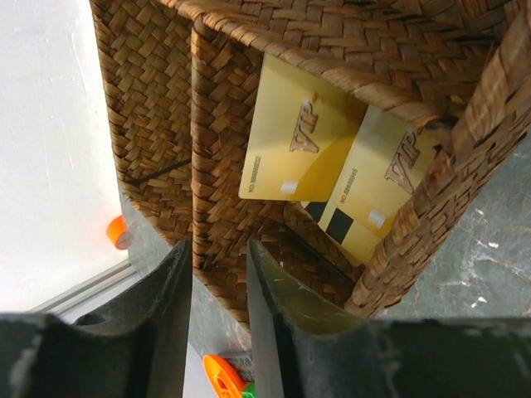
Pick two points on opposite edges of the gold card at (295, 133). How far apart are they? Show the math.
Real size: about 5.3 cm
Opposite edges: (253, 126), (351, 144)
Size in the image = sqrt((351 - 253)^2 + (144 - 126)^2) = 100 px
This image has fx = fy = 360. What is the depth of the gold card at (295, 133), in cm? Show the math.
Depth = focal length * real size / size in the image = 360 * 5.3 / 100 = 19.1 cm
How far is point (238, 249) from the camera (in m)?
0.242
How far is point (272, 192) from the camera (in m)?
0.203
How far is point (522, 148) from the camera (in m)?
0.132
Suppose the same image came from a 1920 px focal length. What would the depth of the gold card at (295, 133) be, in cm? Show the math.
Depth = focal length * real size / size in the image = 1920 * 5.3 / 100 = 101.8 cm
